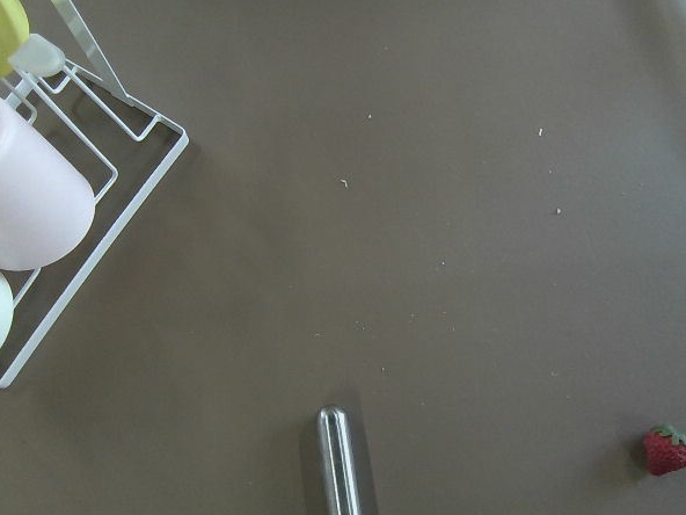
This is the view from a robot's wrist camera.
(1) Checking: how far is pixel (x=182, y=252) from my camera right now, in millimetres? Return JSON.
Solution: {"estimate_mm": 409}
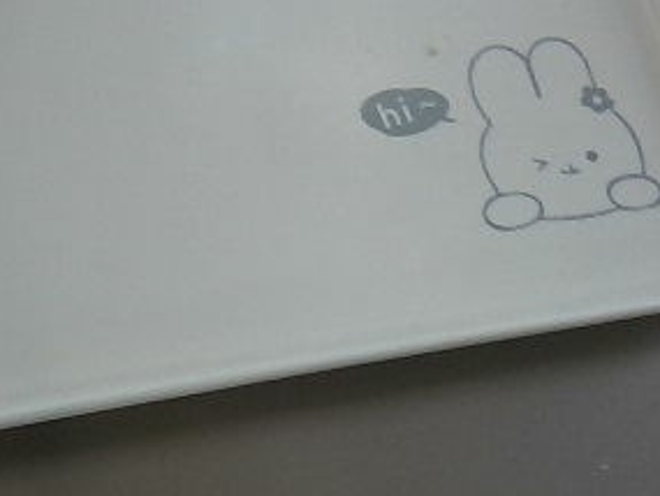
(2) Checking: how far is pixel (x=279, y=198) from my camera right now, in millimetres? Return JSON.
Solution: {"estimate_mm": 319}
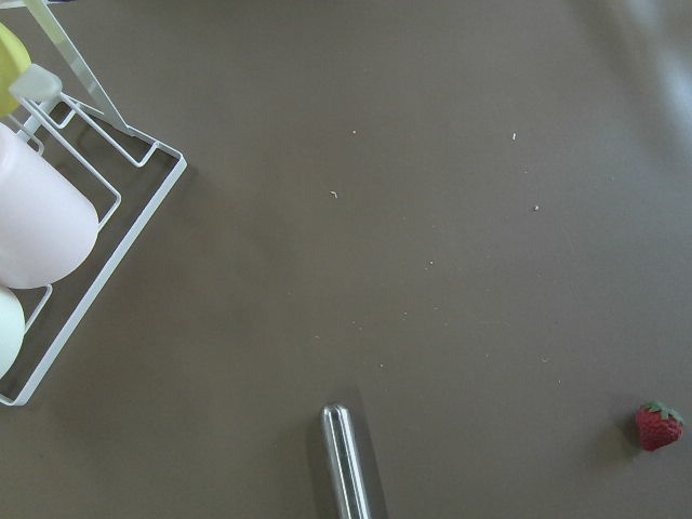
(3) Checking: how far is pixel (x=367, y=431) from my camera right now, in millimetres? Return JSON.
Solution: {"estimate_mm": 379}
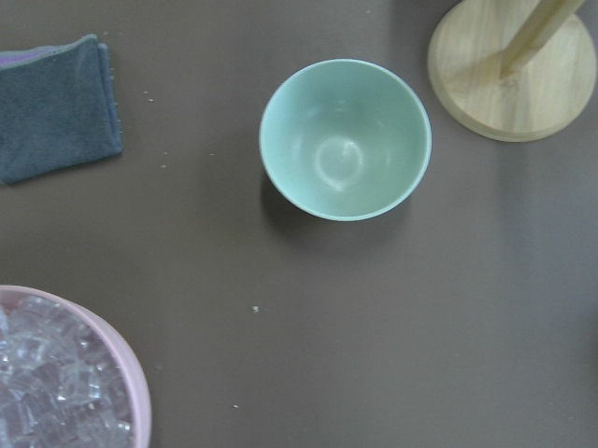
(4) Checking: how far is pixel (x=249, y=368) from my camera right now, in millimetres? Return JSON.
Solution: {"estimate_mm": 371}
